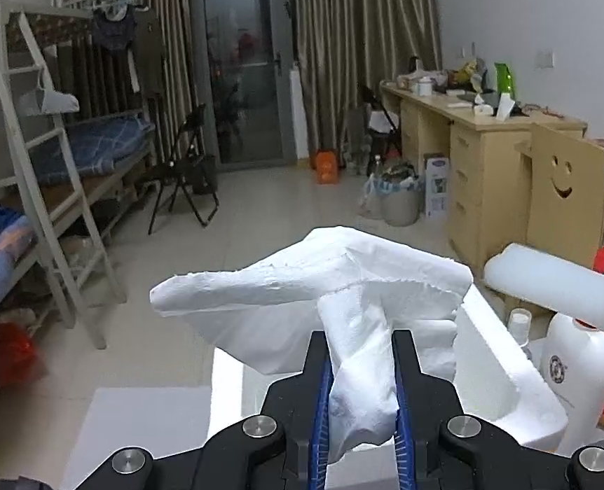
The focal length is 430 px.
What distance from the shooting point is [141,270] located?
90.66 inches

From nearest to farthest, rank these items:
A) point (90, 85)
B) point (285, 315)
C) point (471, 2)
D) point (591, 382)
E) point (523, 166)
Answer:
1. point (285, 315)
2. point (591, 382)
3. point (523, 166)
4. point (471, 2)
5. point (90, 85)

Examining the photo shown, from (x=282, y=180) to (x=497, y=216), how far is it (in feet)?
6.851

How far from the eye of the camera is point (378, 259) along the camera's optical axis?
12.4cm

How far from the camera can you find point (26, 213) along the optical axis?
5.160 feet

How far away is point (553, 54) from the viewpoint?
1706mm

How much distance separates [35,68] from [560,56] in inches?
93.74

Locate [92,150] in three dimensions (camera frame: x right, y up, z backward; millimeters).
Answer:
(-1525, 660, -2804)

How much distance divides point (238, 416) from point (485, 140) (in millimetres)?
1641

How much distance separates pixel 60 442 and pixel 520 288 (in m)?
1.572

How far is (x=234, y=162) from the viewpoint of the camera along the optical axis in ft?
12.666

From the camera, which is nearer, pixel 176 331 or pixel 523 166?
pixel 523 166

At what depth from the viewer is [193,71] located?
3.412 m

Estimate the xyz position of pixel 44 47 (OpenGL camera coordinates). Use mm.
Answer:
(-2207, 1585, -2858)

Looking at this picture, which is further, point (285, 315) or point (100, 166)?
point (100, 166)

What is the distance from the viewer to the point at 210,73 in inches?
138.39

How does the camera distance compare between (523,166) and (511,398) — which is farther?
(523,166)

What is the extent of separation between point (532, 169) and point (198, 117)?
6.716 ft

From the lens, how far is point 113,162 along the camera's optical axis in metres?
2.677

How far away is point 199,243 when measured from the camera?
2561 mm

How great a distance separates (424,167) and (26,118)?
2177mm

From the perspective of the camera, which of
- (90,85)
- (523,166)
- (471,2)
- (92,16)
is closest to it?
(523,166)

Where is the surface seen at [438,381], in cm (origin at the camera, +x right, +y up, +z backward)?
(3.0, -3.1, -9.1)
